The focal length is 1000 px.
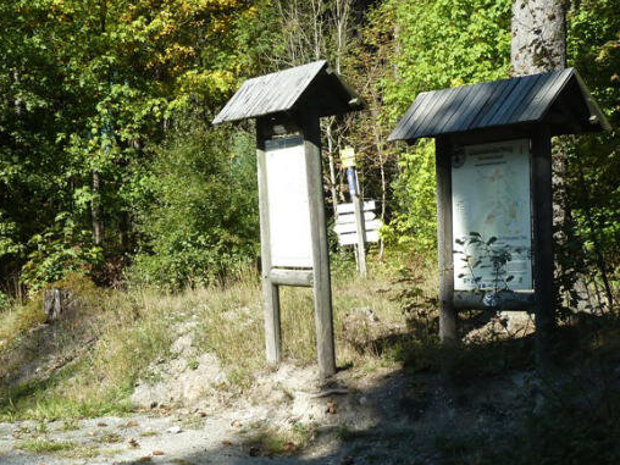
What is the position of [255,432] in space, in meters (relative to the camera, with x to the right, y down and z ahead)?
(-0.50, 1.86, 9.25)

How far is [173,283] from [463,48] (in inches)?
323

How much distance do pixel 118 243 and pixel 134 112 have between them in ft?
12.6

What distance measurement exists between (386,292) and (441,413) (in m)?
4.40

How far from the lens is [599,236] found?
29.3 ft

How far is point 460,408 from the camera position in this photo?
27.5ft

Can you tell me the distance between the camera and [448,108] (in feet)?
29.7

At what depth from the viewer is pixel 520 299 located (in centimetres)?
861

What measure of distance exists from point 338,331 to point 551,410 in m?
4.44

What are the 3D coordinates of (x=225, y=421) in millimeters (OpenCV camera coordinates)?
(-833, 1863, 9786)

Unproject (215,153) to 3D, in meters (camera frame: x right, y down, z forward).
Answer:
(-2.19, -1.83, 23.22)

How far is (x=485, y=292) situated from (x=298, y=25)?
20510mm

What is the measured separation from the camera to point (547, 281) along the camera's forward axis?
839 cm

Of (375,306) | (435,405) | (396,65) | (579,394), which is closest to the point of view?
(579,394)

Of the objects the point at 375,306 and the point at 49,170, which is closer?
the point at 375,306

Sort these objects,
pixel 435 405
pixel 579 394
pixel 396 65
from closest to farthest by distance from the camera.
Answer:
pixel 579 394 < pixel 435 405 < pixel 396 65

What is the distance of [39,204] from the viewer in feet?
94.1

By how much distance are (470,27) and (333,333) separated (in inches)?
536

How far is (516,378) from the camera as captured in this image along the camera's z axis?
8.57m

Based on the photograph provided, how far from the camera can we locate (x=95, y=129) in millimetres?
27980

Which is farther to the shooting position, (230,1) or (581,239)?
(230,1)

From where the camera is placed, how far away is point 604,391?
692 cm

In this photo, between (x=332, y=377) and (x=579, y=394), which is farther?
(x=332, y=377)
